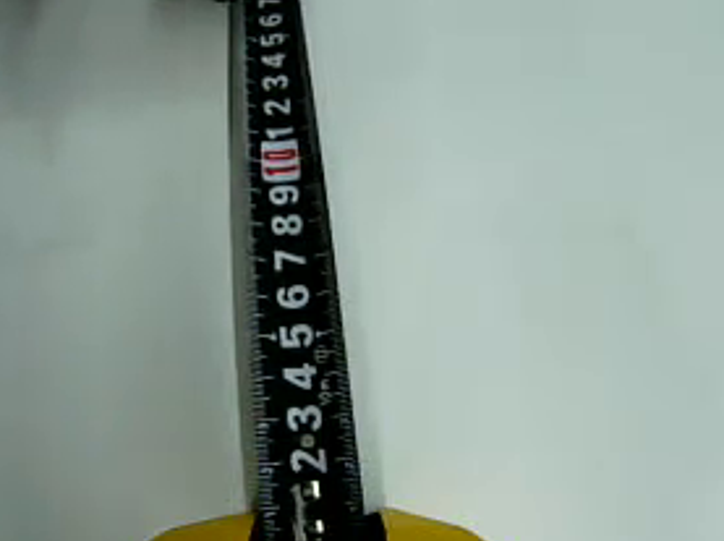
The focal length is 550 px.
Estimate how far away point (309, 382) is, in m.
0.119
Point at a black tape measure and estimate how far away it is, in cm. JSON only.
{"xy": [307, 500], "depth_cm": 10.7}
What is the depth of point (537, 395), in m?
0.137
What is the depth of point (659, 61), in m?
0.187
